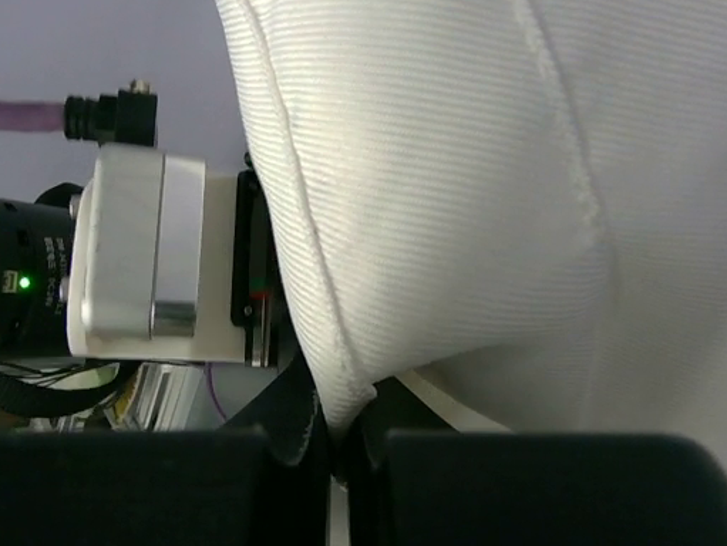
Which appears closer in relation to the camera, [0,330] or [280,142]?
[280,142]

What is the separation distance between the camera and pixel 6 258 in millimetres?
169

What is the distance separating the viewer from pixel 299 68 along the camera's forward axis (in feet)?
0.308

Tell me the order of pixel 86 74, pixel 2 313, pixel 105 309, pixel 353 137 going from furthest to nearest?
pixel 86 74
pixel 2 313
pixel 105 309
pixel 353 137

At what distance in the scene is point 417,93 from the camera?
0.306 ft

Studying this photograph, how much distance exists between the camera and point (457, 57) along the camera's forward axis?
9.4 centimetres

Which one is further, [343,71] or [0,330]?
[0,330]

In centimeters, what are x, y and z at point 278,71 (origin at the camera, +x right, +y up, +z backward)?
(-1.5, 3.5, -9.5)

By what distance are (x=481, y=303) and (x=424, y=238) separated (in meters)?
0.018

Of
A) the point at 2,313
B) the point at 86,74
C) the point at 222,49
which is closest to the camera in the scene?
the point at 2,313

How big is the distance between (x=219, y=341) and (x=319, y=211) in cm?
9.1

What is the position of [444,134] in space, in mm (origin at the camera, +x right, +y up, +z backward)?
(14, 23, -94)

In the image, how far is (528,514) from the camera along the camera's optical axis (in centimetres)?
3.2

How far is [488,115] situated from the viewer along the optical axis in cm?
9.6

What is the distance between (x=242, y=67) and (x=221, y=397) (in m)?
0.803

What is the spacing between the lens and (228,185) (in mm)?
170

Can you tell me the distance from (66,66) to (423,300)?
26.60 inches

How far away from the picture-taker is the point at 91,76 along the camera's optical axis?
2.107 feet

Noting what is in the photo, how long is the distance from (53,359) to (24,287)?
0.041m

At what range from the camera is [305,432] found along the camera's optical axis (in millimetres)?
78

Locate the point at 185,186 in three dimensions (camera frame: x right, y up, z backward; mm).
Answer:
(-44, 21, -136)

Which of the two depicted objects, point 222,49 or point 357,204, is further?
point 222,49

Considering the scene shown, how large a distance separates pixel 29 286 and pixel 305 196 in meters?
0.127
